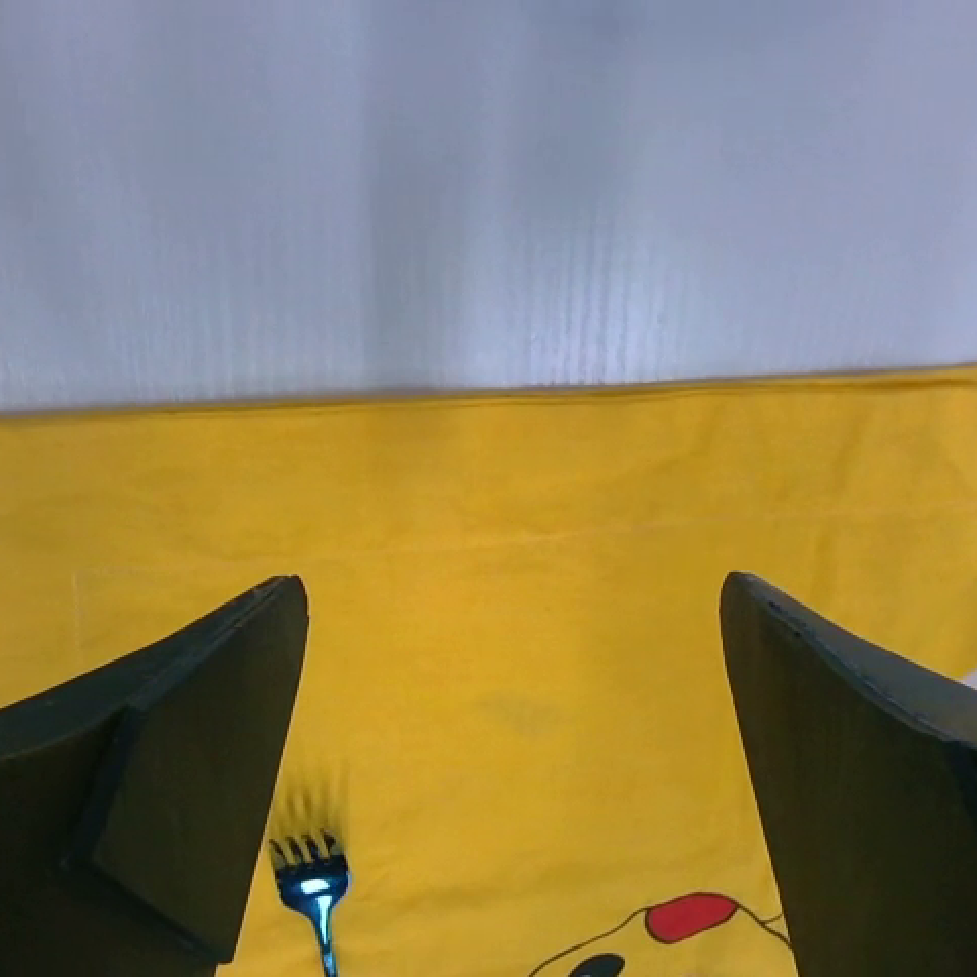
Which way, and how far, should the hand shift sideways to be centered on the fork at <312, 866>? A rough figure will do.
left by 6 centimeters
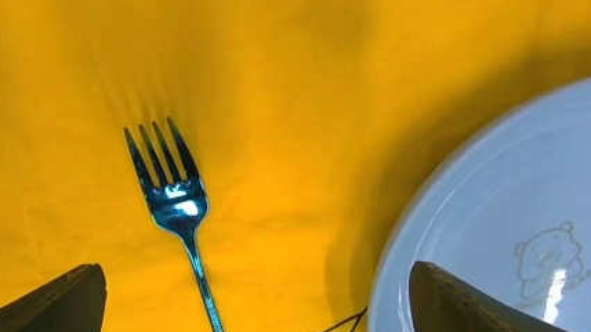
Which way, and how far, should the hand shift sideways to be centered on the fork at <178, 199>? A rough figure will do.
left by 3 centimeters
